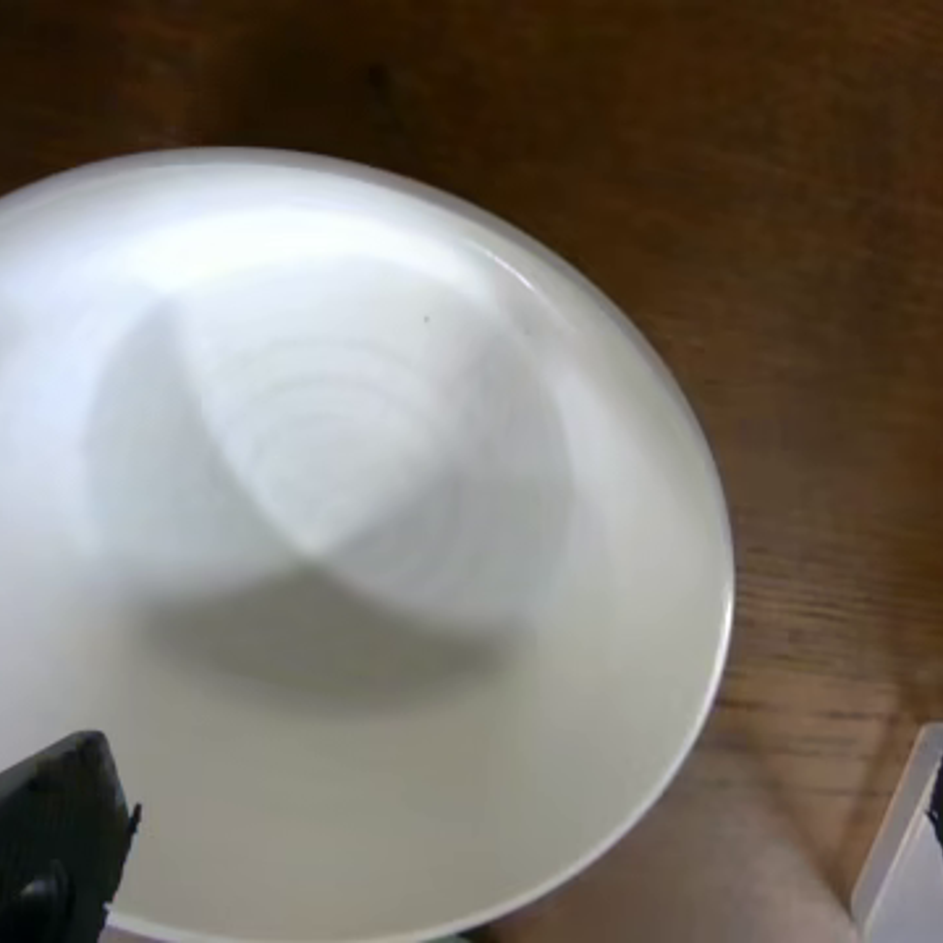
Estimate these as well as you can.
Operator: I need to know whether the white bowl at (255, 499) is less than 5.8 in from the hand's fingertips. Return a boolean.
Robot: true
